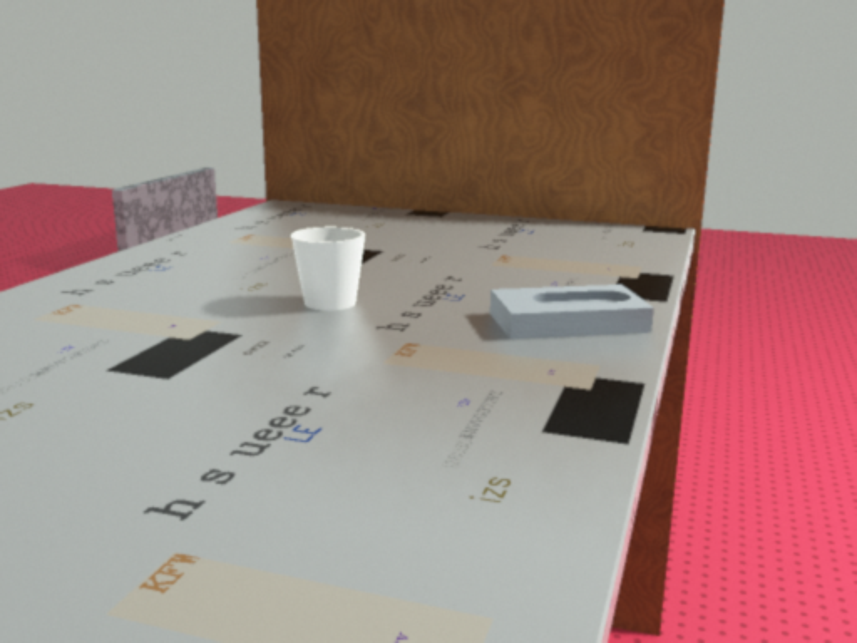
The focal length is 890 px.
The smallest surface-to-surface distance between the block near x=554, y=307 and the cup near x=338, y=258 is 14.6 centimetres.
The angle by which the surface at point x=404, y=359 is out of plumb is 90 degrees.
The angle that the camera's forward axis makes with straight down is 72 degrees.
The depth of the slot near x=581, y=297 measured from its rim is 1.0 centimetres.
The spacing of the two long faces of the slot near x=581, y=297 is 4.4 centimetres.
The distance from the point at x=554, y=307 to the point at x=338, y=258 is 23.4 centimetres.
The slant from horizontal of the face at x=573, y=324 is 90 degrees.
